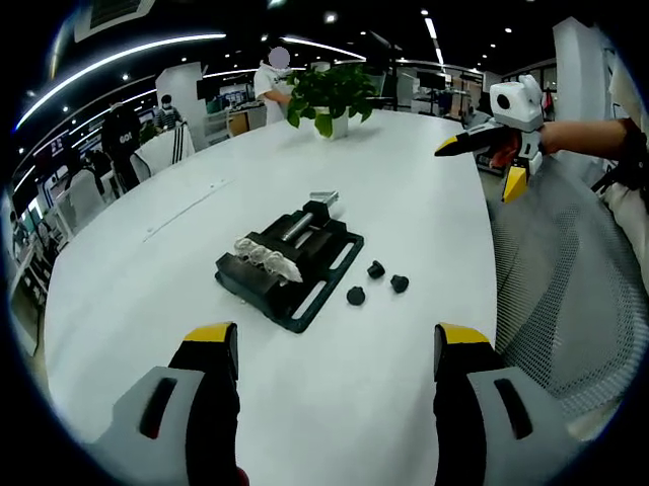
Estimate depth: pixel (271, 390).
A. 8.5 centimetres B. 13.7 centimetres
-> B. 13.7 centimetres
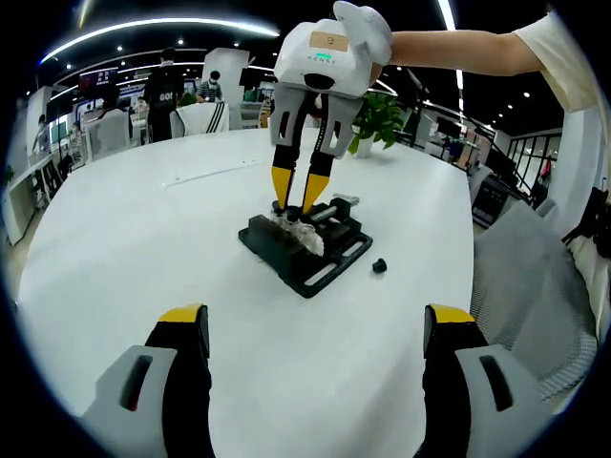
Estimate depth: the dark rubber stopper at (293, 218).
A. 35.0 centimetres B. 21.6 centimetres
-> B. 21.6 centimetres
